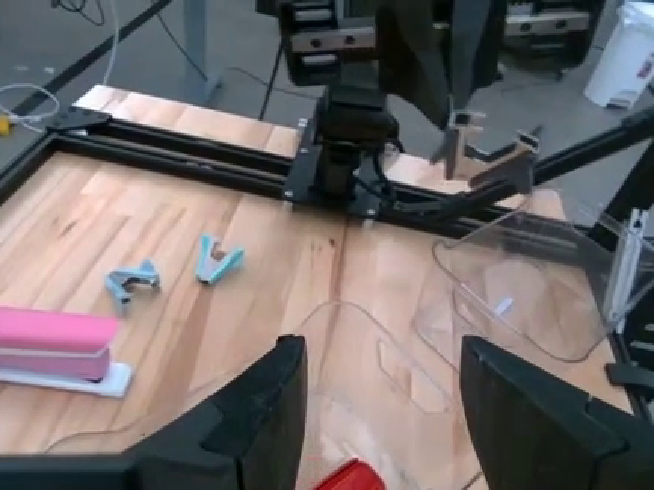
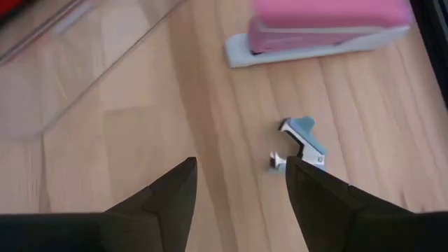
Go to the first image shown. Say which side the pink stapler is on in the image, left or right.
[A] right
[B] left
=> [B] left
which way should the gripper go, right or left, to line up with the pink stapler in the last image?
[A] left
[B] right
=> [B] right
